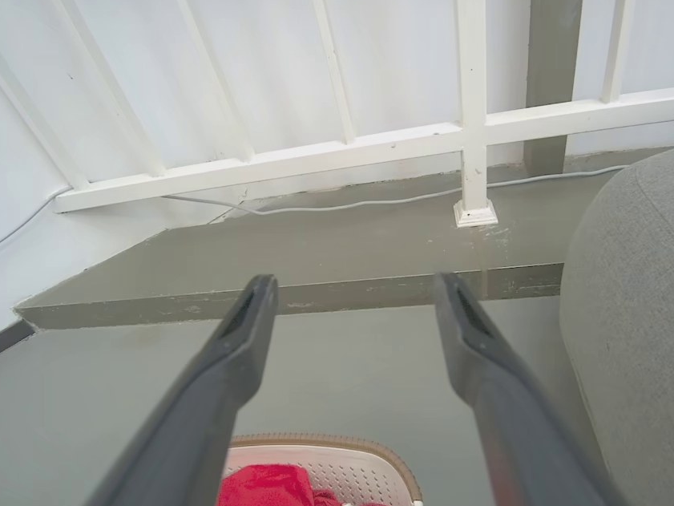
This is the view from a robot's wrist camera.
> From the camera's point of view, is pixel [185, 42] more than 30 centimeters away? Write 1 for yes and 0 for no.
1
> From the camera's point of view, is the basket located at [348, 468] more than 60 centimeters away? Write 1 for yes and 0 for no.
0
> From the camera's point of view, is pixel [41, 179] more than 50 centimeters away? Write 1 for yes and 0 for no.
1
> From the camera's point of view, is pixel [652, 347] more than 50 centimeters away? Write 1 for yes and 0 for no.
0
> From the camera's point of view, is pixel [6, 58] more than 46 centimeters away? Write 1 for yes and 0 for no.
1
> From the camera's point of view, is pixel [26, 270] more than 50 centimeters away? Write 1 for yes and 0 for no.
1
